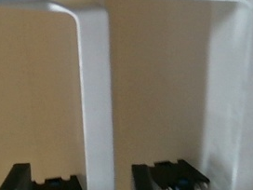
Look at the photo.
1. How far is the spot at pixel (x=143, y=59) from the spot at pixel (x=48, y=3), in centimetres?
12.7 cm
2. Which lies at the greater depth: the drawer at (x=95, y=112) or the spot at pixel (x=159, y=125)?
The spot at pixel (x=159, y=125)
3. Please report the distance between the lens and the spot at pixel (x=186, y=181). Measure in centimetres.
20.9 cm
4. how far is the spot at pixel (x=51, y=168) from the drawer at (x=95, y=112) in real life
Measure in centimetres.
17.2 cm
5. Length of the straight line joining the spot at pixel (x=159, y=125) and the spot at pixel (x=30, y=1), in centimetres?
14.4 cm
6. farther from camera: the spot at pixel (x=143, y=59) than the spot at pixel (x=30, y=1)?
Yep
